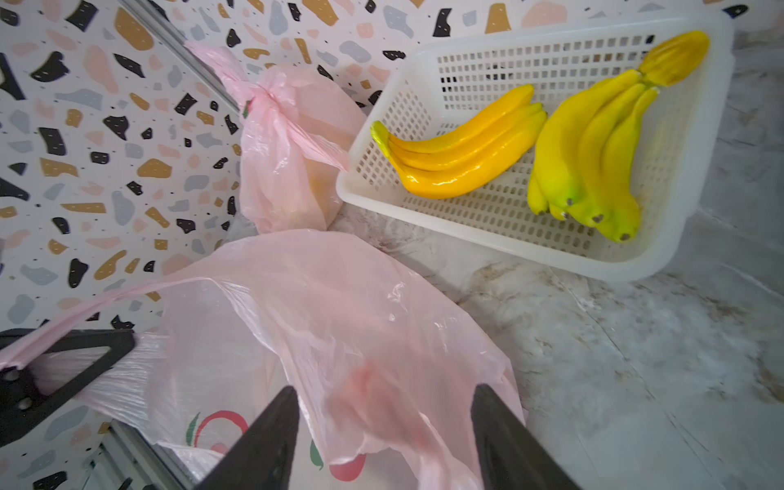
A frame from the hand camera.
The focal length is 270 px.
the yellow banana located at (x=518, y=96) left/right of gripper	right
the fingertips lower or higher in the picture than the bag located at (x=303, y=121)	lower
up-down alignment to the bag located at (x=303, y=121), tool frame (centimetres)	5.7 up
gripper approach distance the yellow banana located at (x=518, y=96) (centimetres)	32.8
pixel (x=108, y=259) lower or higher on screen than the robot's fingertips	higher
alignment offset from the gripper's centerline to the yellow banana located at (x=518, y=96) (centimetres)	16.5 to the right, 8.8 up
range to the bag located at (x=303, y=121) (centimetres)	40.6
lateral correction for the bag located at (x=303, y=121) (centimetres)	12.6 to the left
